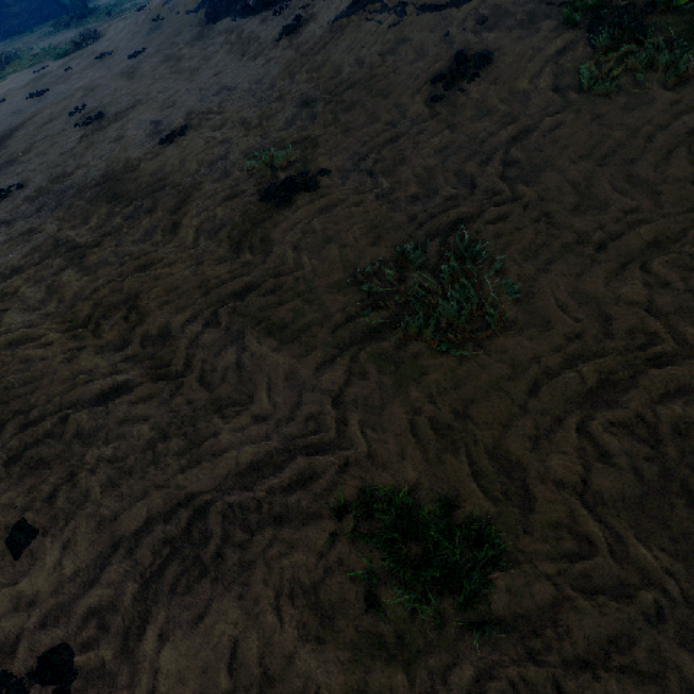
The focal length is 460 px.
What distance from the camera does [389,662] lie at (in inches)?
66.1

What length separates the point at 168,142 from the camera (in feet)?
24.3

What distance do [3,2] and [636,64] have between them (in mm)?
46566

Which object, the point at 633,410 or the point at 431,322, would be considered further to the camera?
the point at 431,322

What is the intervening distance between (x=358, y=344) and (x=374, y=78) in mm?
4998

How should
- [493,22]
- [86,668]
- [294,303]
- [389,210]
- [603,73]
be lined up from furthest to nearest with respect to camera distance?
[493,22] → [603,73] → [389,210] → [294,303] → [86,668]

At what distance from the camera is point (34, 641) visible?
1.67 metres

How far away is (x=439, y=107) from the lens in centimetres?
555

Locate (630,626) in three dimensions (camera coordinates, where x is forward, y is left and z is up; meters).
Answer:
(1.77, -1.04, -1.04)

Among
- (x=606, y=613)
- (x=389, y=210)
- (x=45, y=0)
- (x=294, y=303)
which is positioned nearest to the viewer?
(x=606, y=613)

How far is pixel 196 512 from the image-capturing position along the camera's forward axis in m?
2.26

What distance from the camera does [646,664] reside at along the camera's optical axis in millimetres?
1682

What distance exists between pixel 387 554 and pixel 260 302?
2.38m

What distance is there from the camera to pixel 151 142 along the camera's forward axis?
7.62m

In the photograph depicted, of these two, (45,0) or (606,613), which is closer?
(606,613)

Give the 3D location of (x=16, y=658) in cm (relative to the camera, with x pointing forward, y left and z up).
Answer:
(160, 124, -117)

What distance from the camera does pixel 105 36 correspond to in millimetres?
17726

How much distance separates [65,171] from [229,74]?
3.88m

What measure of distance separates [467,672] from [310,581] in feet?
2.20

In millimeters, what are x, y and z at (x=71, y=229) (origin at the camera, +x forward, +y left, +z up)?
(5863, 3633, 1536)

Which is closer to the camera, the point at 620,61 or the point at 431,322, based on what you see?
the point at 431,322

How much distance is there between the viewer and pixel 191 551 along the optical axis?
2.06 m

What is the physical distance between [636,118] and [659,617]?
4.13 m
